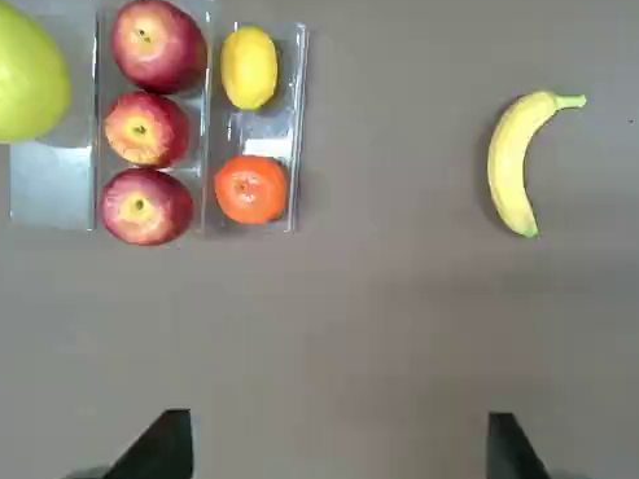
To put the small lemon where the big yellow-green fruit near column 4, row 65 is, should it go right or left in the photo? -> Left
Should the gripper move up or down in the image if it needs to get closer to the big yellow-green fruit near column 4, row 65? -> Up
